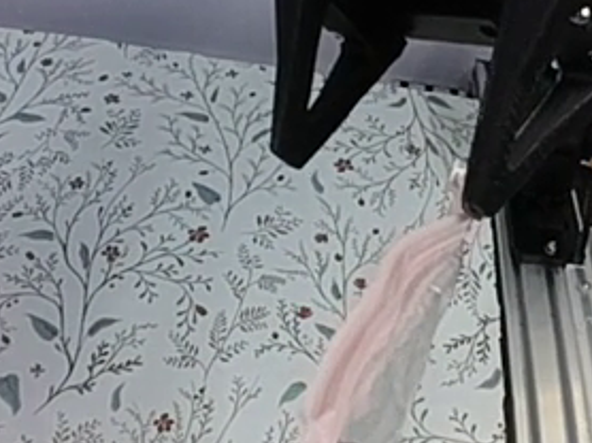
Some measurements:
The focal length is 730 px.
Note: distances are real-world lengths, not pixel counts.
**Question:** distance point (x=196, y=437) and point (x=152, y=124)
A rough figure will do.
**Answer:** 0.34 meters

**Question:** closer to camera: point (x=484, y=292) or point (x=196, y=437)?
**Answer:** point (x=196, y=437)

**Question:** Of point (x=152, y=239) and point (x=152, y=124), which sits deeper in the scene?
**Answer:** point (x=152, y=124)

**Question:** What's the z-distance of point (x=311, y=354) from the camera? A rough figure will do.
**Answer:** 0.54 meters

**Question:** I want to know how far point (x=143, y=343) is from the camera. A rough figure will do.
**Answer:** 0.53 meters

